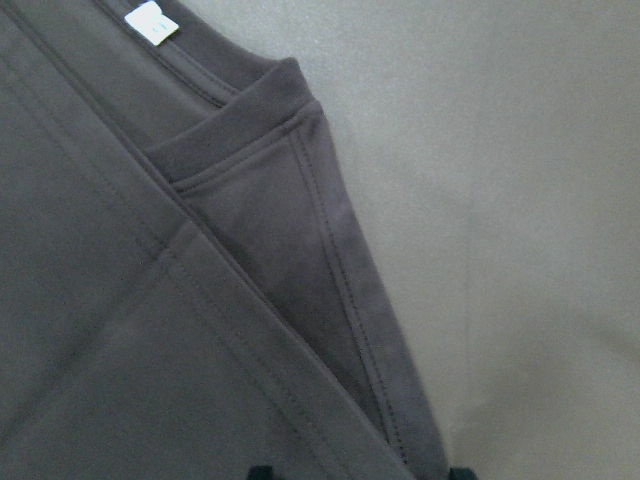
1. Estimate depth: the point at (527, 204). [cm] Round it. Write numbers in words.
Sixteen centimetres.
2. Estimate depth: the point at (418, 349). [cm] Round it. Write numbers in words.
Sixteen centimetres.
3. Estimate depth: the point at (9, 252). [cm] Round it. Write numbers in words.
Eighteen centimetres.
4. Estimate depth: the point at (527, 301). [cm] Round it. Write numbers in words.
Fifteen centimetres.
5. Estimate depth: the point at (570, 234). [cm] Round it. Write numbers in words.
Fifteen centimetres.
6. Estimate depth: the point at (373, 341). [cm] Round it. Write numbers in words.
Sixteen centimetres.
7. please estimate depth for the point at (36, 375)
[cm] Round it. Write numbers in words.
Seventeen centimetres.
